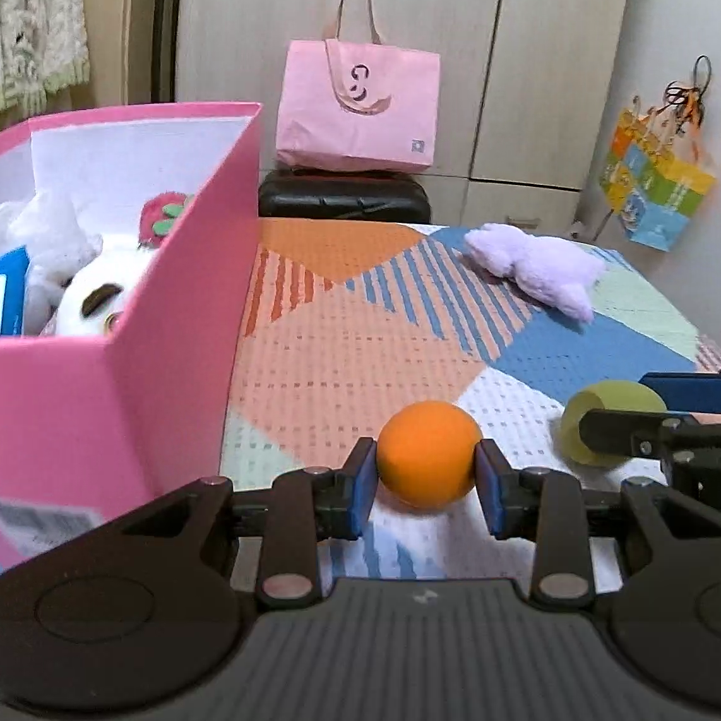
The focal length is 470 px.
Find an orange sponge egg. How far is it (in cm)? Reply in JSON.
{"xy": [429, 441], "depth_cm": 14.8}
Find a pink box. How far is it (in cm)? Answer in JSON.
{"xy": [53, 435], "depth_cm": 7.8}
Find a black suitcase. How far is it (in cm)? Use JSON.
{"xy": [302, 193], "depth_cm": 84.9}
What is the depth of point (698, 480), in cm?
11.9
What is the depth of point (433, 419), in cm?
15.5
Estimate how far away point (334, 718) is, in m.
0.036
